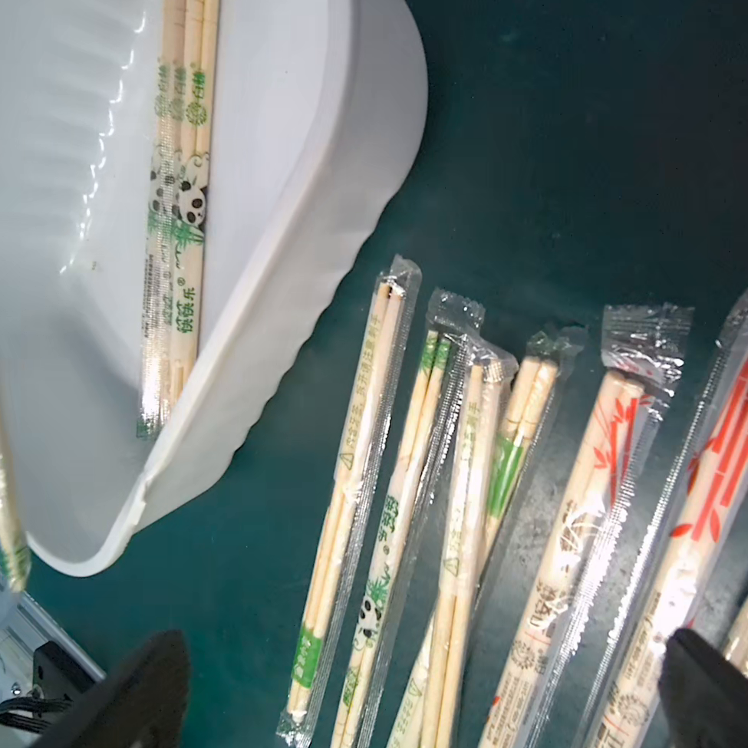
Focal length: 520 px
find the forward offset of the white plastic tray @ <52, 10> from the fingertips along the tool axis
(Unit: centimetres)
17.6
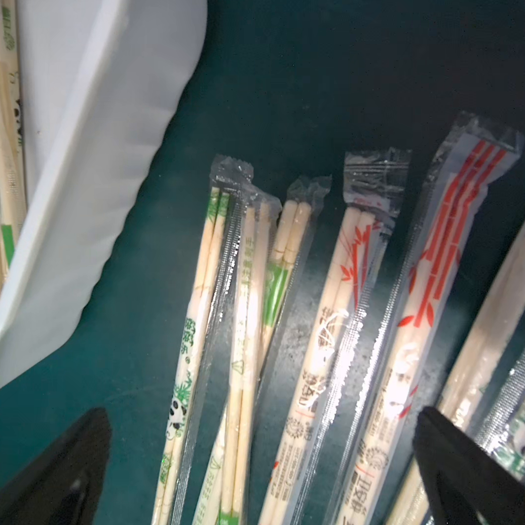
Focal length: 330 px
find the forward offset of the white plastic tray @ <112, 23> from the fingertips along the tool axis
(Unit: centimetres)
4.7
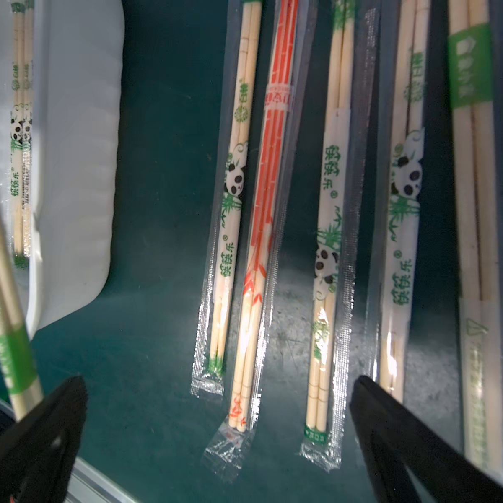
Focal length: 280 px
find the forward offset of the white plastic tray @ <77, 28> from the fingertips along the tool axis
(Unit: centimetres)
11.3
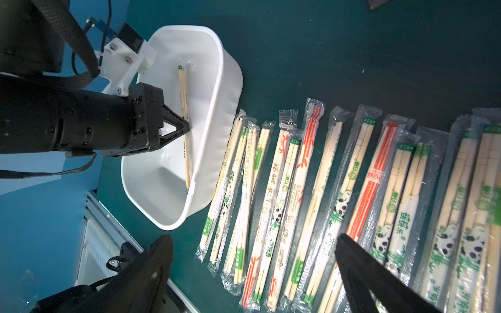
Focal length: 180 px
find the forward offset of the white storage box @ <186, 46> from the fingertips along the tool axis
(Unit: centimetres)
24.2
